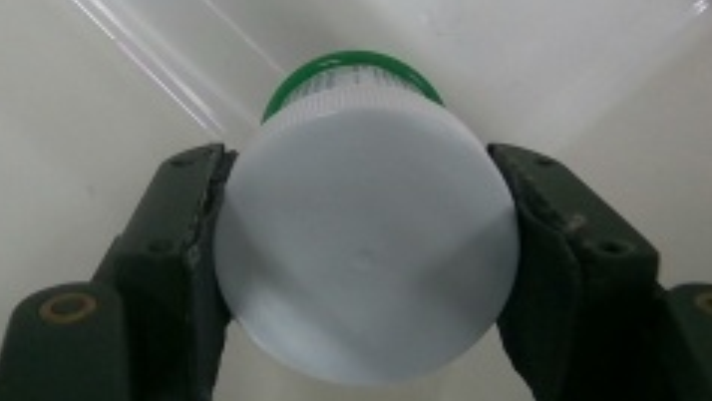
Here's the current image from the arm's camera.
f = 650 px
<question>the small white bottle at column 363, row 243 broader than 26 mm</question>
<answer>yes</answer>
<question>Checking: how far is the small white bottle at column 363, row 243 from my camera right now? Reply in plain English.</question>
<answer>It's roughly 86 mm from the lens.</answer>
